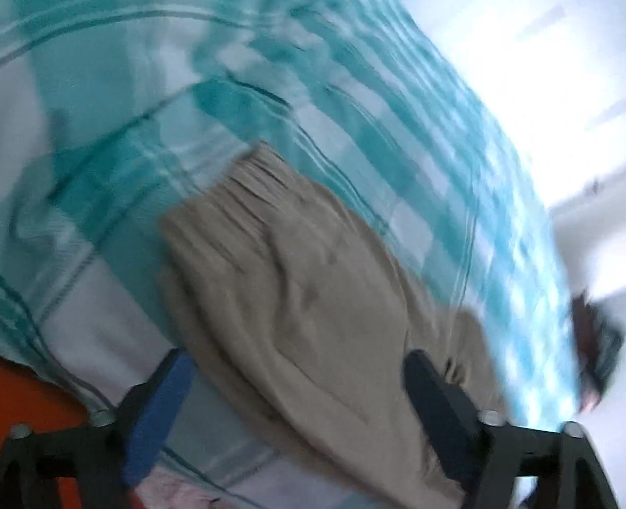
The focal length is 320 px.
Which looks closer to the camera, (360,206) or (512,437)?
(512,437)

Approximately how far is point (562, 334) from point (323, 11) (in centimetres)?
125.7

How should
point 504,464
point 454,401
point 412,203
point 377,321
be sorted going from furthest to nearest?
point 412,203
point 377,321
point 454,401
point 504,464

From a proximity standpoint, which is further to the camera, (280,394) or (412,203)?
(412,203)

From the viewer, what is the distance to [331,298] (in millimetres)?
215

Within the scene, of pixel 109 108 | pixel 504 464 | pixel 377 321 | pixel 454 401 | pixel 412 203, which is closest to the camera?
pixel 504 464

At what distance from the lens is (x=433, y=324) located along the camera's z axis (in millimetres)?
332

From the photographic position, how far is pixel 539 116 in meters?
1.718

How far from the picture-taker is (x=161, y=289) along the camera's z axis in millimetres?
164

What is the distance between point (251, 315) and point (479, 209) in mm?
606

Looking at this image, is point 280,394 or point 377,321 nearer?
point 280,394

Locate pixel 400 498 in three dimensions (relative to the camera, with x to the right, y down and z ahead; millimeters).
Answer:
(74, 195, 193)

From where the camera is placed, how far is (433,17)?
161.5cm

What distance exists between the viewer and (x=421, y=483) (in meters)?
0.216

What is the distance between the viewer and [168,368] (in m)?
0.088

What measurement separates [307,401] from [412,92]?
68.7 centimetres

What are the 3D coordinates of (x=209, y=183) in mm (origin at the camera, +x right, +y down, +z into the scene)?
(-72, -51, 213)

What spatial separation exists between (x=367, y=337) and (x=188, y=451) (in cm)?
15.8

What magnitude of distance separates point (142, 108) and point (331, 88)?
1.062 ft

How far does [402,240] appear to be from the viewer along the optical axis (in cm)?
38.7

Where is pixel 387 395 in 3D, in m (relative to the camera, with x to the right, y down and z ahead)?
(0.062, 0.114, 0.236)

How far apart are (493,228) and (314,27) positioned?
554 mm

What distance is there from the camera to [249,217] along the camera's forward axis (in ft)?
0.641
